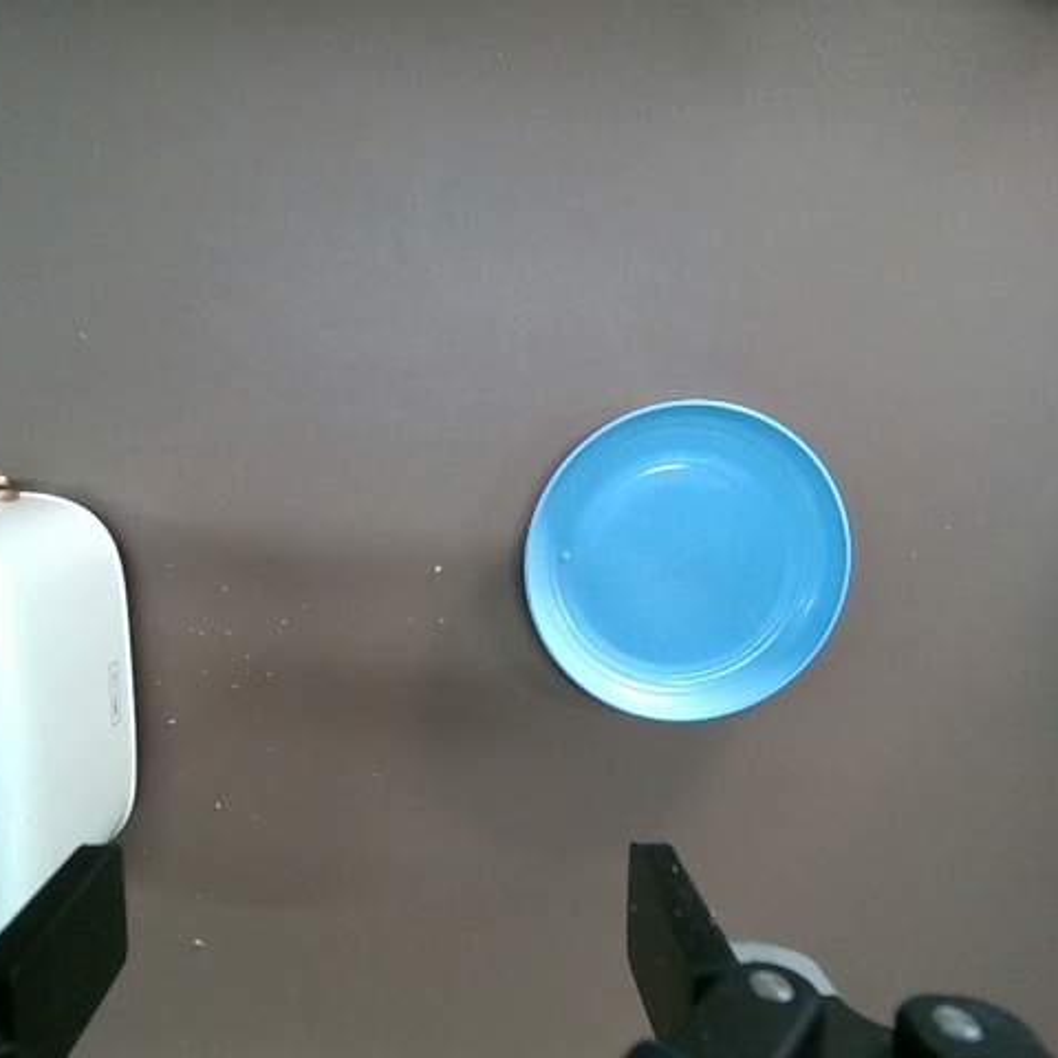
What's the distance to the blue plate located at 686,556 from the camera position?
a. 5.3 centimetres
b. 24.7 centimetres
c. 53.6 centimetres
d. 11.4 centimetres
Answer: c
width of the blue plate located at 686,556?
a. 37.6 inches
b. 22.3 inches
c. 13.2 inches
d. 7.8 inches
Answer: d
